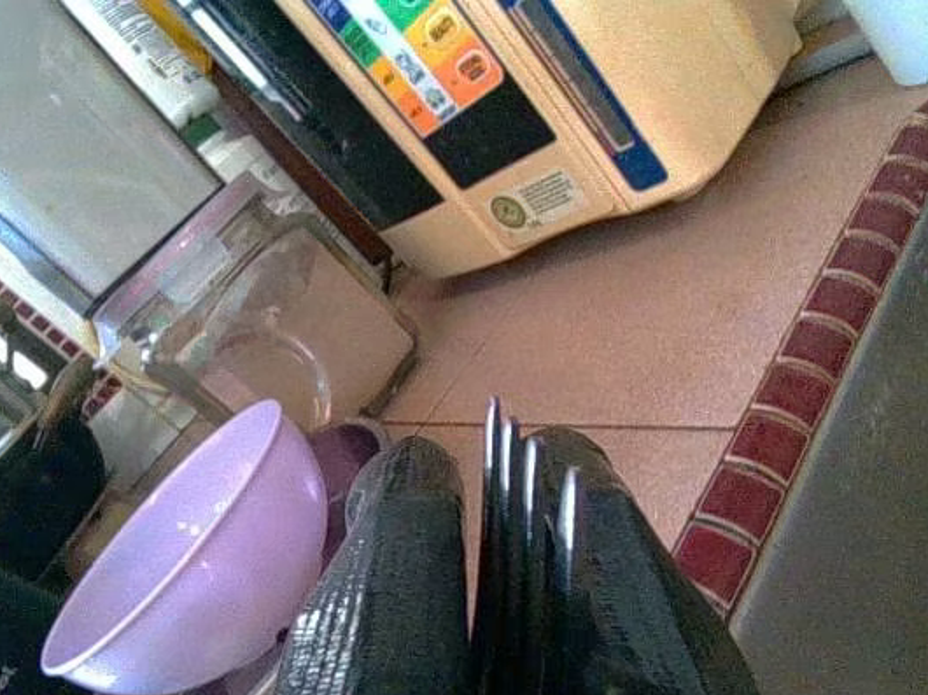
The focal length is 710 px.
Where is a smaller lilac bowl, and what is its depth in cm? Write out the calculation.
Location: (209, 569)
Endpoints: (108, 694), (311, 448)
Size in pixels = √((311 − 108)² + (694 − 448)²) = 319 px
Actual size ≈ 12.2 cm
Depth = focal length × actual size ÷ size in pixels = 710 × 12.2 ÷ 319 = 27.2 cm
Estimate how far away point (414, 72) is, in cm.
31.1
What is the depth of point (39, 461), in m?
0.520
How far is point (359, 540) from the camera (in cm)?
6.9
